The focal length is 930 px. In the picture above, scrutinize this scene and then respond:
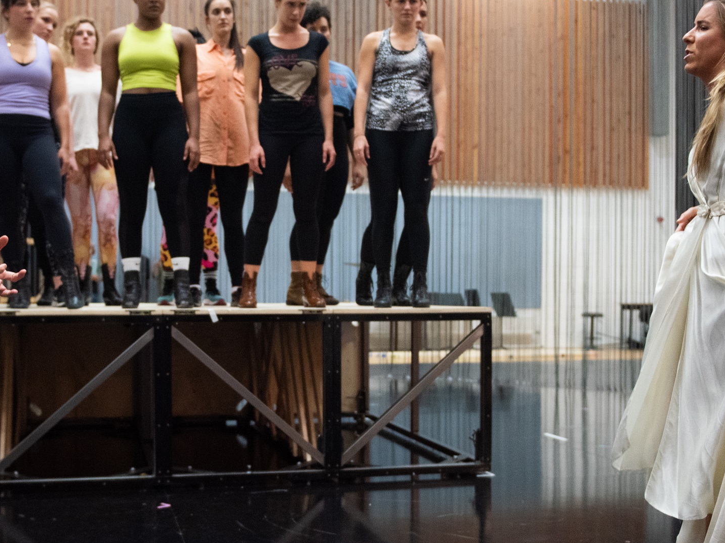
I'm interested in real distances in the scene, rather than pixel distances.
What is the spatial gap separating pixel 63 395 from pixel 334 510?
7.05 feet

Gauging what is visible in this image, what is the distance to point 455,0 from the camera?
7.53 m

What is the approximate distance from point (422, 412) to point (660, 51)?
3675 mm

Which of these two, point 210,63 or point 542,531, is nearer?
point 542,531

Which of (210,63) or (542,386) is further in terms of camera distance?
(542,386)

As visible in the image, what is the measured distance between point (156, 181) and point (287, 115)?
0.66m

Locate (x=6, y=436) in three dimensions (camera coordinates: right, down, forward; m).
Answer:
(-1.62, 0.75, 4.11)

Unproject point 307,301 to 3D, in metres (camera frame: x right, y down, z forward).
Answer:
(-0.25, 0.13, 4.18)

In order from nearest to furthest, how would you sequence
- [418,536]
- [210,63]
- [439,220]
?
[418,536] < [210,63] < [439,220]

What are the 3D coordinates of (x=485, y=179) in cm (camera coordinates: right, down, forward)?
(100, -75, 773)

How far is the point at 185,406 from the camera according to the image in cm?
534

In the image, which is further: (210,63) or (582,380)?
(582,380)

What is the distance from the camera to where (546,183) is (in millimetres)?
7750

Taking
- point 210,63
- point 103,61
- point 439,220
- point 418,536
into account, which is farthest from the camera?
point 439,220

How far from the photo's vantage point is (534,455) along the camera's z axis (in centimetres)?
477

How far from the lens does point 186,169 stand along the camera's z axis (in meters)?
4.27

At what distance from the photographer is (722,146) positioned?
2541 mm

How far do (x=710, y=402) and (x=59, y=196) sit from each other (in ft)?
8.82

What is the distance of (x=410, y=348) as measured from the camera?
5.48 m

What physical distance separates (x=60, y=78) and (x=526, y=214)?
4376 mm

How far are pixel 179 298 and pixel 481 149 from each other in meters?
4.33

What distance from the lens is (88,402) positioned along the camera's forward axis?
207 inches

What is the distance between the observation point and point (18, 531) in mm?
3170
